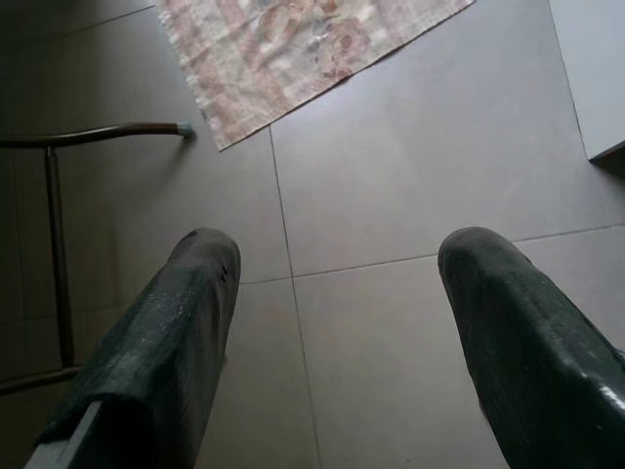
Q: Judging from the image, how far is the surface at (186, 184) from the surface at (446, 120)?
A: Roughly 19.2 inches.
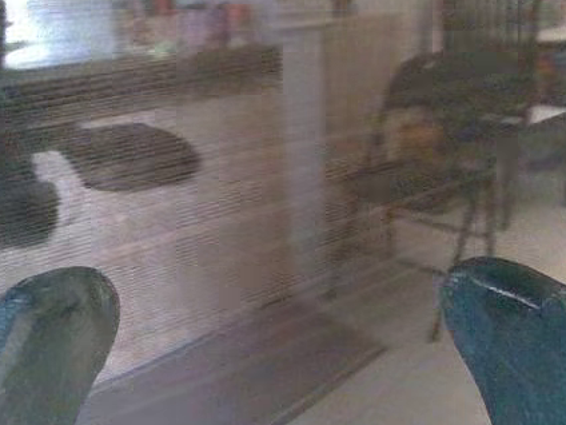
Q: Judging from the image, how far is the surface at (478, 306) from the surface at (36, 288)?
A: Roughly 2.7 inches.
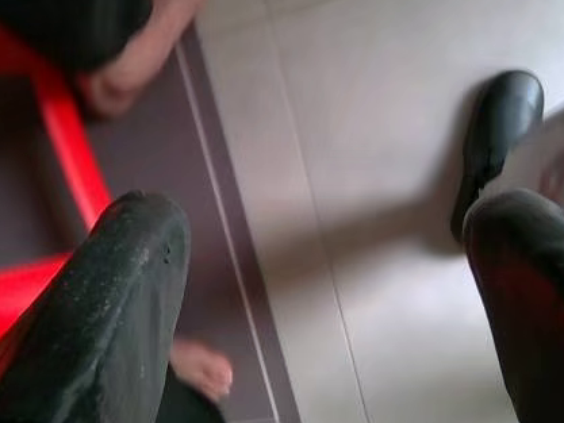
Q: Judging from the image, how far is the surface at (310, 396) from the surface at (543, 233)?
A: Roughly 26.4 inches.
